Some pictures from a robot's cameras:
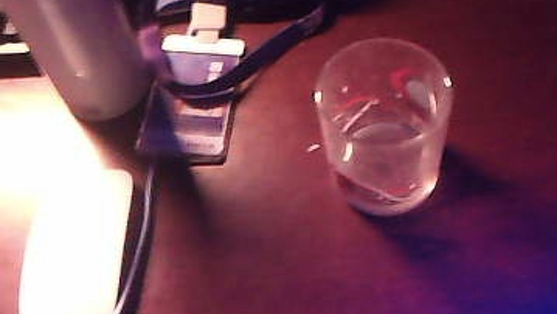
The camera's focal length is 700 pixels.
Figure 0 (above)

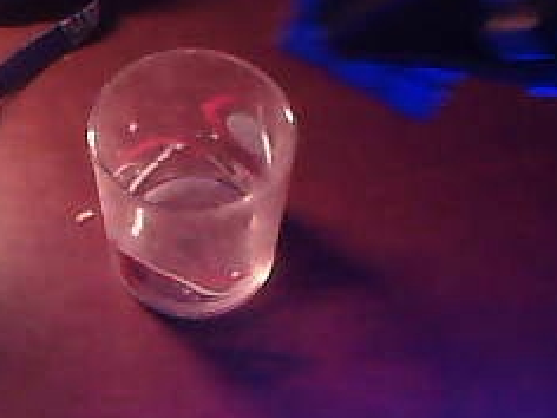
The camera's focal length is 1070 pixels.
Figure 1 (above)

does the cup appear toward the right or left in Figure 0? Right
